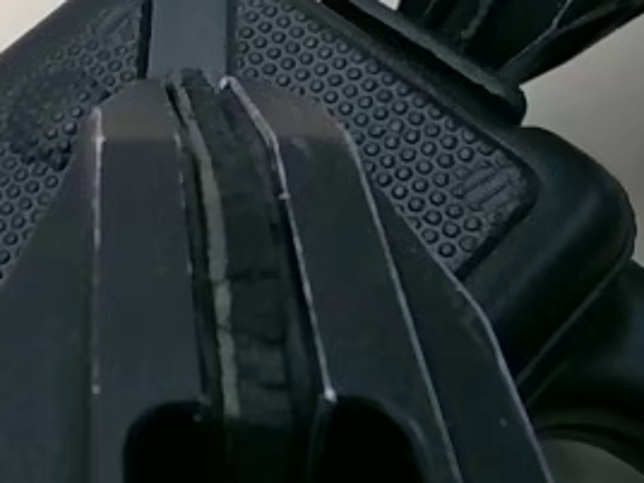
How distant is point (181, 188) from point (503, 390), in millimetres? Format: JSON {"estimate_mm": 25}
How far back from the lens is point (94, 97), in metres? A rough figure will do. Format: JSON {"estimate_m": 0.11}
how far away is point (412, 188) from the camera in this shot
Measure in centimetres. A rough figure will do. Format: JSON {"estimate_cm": 11}
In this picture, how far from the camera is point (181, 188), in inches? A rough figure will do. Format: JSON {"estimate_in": 3}
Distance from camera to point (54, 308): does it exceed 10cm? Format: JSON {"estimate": false}
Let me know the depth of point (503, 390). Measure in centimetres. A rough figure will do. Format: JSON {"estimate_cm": 6}
